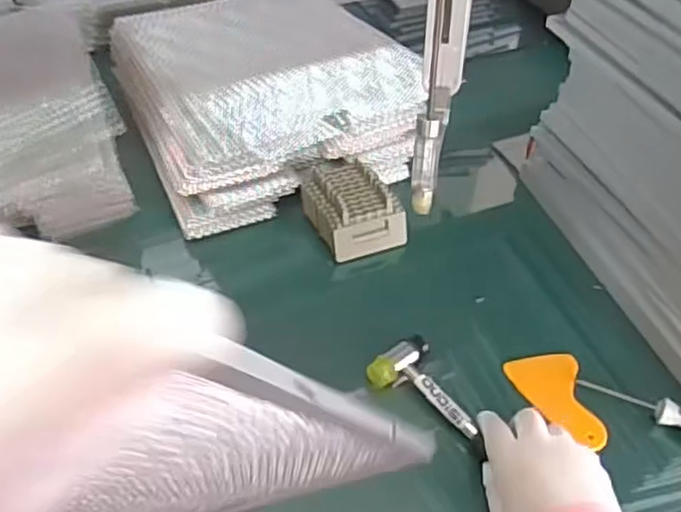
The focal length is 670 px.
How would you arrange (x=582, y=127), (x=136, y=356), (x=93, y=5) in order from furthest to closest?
(x=93, y=5)
(x=582, y=127)
(x=136, y=356)

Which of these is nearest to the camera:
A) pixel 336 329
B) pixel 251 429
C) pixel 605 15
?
pixel 251 429

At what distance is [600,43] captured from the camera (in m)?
0.62

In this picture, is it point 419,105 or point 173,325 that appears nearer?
point 173,325

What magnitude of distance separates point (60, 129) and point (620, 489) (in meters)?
0.68

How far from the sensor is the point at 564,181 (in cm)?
74.8

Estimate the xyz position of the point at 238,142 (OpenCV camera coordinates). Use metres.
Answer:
(-0.105, -0.117, 0.693)

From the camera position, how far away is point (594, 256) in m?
0.73

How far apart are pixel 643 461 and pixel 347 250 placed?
385mm

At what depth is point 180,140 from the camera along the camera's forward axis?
71.9cm

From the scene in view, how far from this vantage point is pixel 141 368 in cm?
16.1

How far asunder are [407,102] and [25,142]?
15.90 inches

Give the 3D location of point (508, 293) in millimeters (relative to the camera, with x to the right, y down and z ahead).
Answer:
(236, 52, 944)

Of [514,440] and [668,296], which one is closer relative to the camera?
[514,440]

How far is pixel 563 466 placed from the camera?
1.658ft

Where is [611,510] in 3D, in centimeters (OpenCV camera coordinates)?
(19.5, 18.4, 48.3)

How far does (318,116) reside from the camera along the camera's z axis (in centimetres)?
73.2

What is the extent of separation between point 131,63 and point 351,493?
0.57 metres

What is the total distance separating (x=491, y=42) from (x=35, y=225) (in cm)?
87.4

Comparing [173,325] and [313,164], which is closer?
[173,325]

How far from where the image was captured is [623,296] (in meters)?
0.70

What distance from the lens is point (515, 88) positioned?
1328 millimetres

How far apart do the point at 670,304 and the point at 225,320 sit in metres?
0.57
